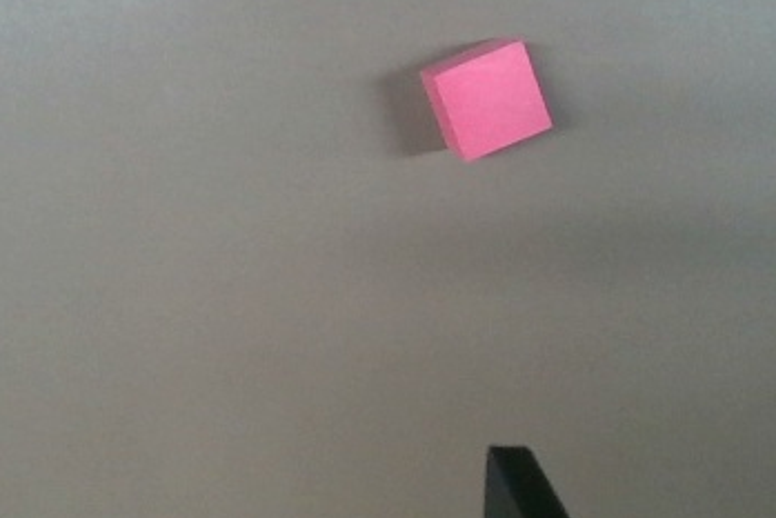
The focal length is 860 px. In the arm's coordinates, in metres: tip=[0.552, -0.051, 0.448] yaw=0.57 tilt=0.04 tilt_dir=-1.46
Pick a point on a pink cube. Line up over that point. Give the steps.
Pink cube: pixel (485, 92)
Spot straight below the gripper: (284, 177)
Offset right in the image ≈ 0.127 m
Offset up in the image ≈ 0.060 m
Image right, in the arm's axes = (cos(yaw), sin(yaw)) = (cos(0.57), sin(0.57)) = (0.842, 0.540)
Image up, in the arm's axes = (-sin(yaw), cos(yaw)) = (-0.540, 0.842)
Move = offset right × image right + offset up × image up = 0.127 × (0.842, 0.540) + 0.060 × (-0.540, 0.842) = (0.075, 0.119) m
Target = tip + move = (0.552, -0.051) + (0.075, 0.119) = (0.627, 0.068) m
Distance to move = √(0.075² + 0.119²) = 0.141 m
Already lined up (within 0.02 m)? 0.141 ≥ 0.02, so no
